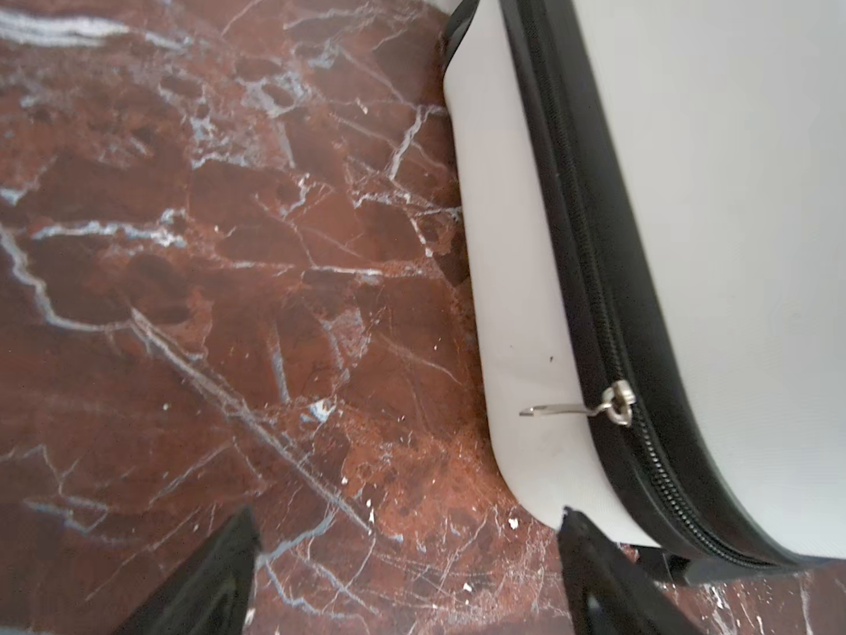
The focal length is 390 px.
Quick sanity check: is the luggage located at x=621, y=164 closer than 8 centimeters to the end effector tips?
No.

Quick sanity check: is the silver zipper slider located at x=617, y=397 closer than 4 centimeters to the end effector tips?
No.

